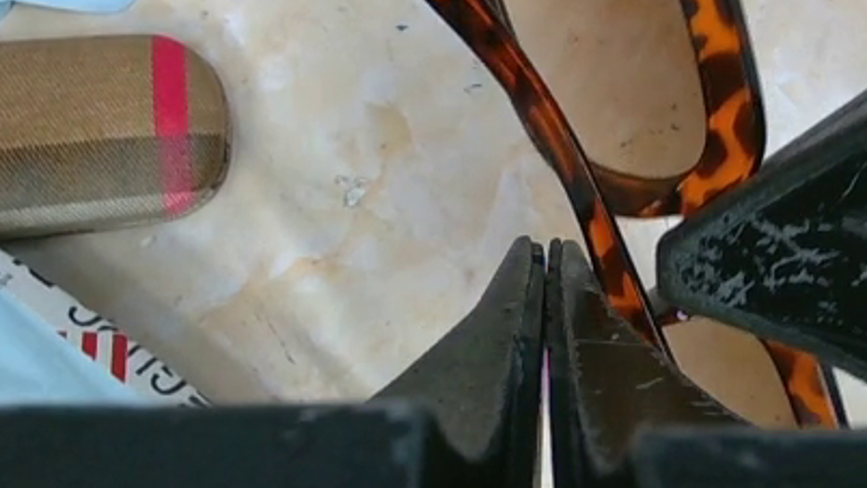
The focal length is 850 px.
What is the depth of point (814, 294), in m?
0.123
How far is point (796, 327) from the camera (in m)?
0.126
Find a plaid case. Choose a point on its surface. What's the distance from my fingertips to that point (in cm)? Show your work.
Where the fingertips would meet: at (548, 263), depth ≈ 14.9 cm
Plaid case: at (3, 141), depth ≈ 24.5 cm
Ahead = object depth - fingertip depth = 24.5 - 14.9 = 9.6 cm
Right of the fingertips ≈ -16.0 cm
Down from the fingertips ≈ -2.3 cm
Straight-line distance = sqrt(ahead^2 + right^2 + down^2) = sqrt(9.6^2 + (-16.0)^2 + (-2.3)^2) = 18.8 cm
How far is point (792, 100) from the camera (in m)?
0.331
